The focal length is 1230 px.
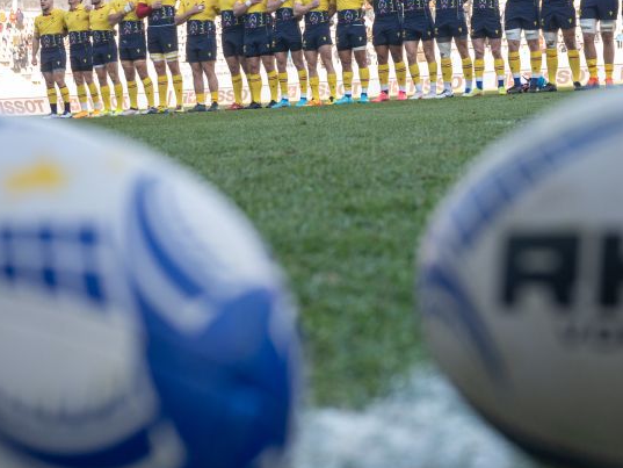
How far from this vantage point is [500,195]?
1713mm

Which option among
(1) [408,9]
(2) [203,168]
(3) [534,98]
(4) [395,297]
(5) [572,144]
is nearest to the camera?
(5) [572,144]

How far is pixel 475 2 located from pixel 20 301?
15.8 meters

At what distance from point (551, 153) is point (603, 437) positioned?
39 cm

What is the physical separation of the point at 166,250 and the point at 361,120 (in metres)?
10.6

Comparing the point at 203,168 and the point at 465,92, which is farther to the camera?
the point at 465,92

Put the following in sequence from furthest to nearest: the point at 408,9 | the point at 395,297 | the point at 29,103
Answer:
the point at 29,103
the point at 408,9
the point at 395,297

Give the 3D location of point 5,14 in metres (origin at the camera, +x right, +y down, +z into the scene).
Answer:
(-9.32, -6.69, 37.97)

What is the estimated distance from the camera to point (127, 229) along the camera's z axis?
1.46m

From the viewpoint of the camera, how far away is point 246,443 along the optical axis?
1502 mm

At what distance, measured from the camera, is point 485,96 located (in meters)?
16.1

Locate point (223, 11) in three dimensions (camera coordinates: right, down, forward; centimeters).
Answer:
(-128, -324, 1795)

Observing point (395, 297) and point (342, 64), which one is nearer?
point (395, 297)

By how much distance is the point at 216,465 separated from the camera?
147 centimetres

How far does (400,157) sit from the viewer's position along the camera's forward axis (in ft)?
23.7

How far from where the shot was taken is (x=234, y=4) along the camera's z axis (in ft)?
58.1

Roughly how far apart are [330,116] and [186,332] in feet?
38.9

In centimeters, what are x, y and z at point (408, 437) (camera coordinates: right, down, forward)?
(18, 36, 221)

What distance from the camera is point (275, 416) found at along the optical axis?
1.56 m

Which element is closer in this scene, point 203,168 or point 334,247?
point 334,247

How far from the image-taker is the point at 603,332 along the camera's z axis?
5.09 feet

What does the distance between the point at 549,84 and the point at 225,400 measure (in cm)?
1553

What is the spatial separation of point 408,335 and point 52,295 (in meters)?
1.57
